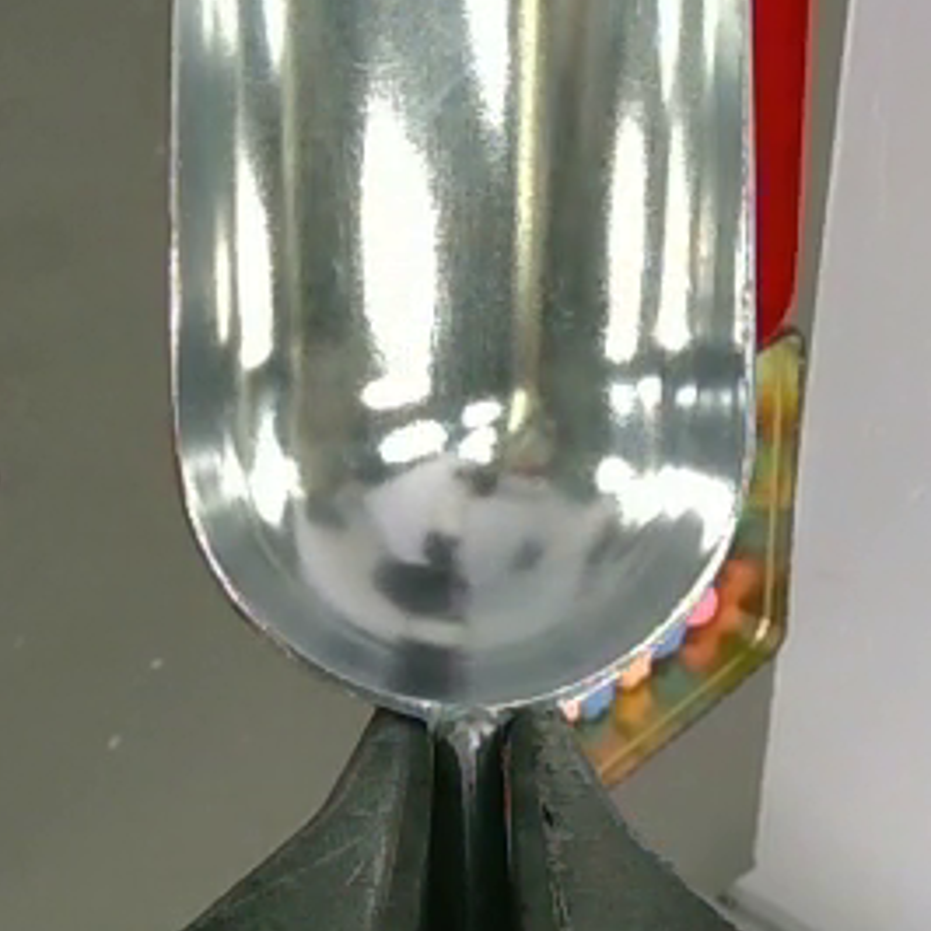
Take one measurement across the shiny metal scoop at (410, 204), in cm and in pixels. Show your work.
Physical span ≈ 5.2 cm
Endpoints: (173, 204), (750, 204)
Apparent span = 750 - 173 = 577 px
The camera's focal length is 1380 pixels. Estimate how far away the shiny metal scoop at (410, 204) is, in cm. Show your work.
Distance = focal length · physical span / apparent span = 1380 · 5.2 / 577 = 12.4 cm
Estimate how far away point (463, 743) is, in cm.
12.6
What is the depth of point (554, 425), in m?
0.122
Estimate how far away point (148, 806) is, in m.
0.468
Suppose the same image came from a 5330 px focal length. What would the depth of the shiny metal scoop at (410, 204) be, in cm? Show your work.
Distance = focal length · physical span / apparent span = 5330 · 5.2 / 577 = 48.0 cm
